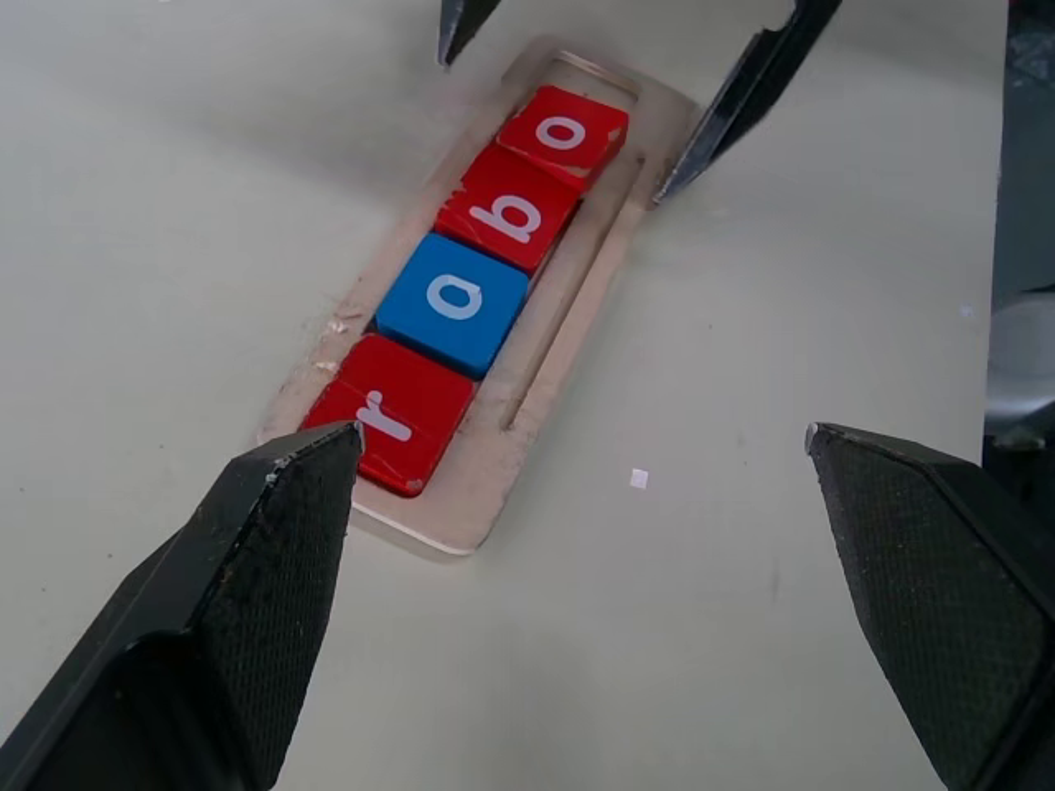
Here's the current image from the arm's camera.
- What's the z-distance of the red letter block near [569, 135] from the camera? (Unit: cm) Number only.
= 19.3
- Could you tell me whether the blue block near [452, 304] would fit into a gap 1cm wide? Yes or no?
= No
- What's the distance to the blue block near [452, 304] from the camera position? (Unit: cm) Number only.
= 16.8
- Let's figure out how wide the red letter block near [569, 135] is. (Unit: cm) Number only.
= 3.0
